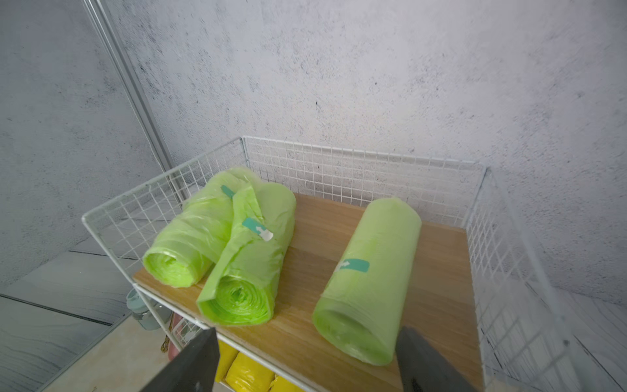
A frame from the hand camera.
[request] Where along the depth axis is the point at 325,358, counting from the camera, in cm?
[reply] 14.7 cm.
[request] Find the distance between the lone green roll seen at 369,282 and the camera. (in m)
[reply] 0.145 m.
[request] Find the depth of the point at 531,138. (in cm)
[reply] 27.9 cm.
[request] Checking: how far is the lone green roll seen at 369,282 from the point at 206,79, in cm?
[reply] 52.0 cm.
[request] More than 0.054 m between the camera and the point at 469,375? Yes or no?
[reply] Yes.
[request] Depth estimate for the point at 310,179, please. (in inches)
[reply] 19.0 in.
